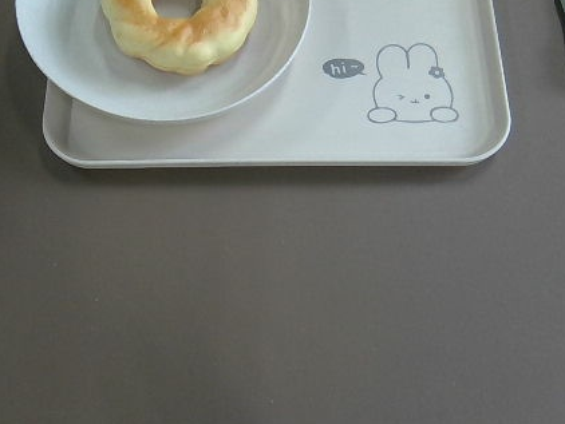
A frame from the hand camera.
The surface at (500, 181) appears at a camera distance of 415 mm.
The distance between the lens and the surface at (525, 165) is 421 mm.
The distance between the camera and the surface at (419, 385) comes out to 362 mm.
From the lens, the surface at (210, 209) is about 401 mm away.
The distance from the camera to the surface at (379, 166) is 417 mm.
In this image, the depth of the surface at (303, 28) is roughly 427 mm.
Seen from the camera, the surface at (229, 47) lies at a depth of 421 mm.
